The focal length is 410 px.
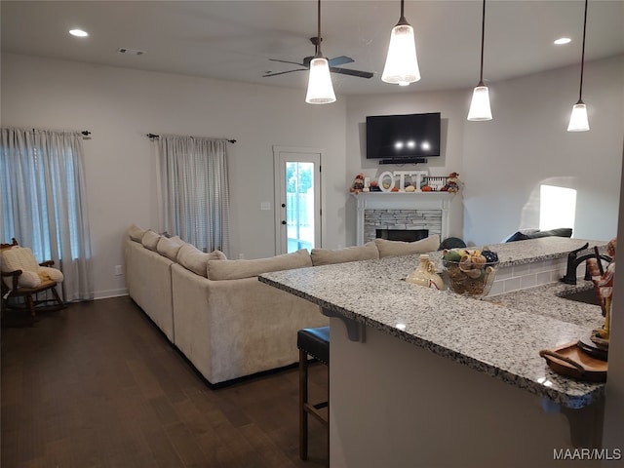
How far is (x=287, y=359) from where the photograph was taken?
10.3ft

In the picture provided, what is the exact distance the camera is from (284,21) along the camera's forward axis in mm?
3971

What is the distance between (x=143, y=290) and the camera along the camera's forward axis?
14.6ft

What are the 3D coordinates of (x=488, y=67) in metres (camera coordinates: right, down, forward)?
(2.40, -2.25, 5.56)

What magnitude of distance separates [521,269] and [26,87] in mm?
5531

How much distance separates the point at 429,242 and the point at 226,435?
7.61 ft

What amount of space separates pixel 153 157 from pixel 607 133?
5846 millimetres

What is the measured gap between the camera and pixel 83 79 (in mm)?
5129

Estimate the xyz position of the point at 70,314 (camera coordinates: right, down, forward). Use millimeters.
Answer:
(-2741, 914, 4660)

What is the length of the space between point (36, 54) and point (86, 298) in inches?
117

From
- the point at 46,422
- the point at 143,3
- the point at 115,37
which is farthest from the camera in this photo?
the point at 115,37

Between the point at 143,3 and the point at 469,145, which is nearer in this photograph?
the point at 143,3

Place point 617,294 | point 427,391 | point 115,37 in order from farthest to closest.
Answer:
point 115,37 → point 427,391 → point 617,294

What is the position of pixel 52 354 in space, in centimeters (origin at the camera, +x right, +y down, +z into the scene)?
(-223, 103, 352)

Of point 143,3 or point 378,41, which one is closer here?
point 143,3

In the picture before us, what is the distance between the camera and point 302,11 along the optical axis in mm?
3721

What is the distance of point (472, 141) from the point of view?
21.9 feet

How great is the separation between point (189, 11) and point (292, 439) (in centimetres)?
360

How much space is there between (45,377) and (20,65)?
3.75 m

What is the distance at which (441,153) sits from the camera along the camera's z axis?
22.8 ft

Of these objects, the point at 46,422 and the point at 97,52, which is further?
the point at 97,52

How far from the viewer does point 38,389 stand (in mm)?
2898

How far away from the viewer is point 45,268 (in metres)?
4.61
